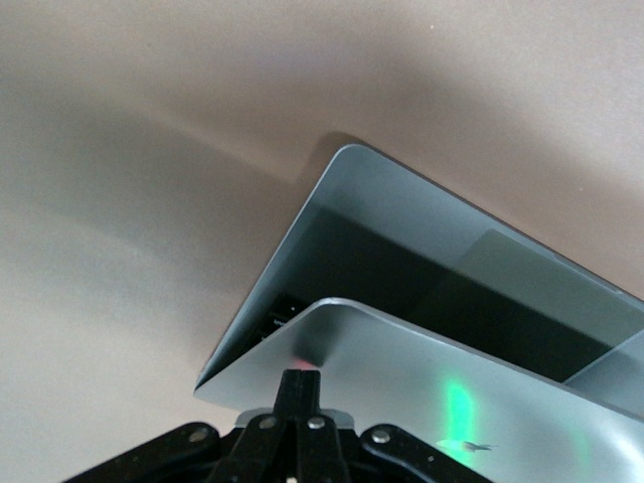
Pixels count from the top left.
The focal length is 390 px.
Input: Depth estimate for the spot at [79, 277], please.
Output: ~213 mm
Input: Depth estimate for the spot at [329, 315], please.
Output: ~147 mm
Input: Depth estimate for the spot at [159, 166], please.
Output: ~176 mm
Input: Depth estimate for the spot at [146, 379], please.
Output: ~268 mm
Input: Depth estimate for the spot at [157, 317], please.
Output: ~232 mm
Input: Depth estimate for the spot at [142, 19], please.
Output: ~142 mm
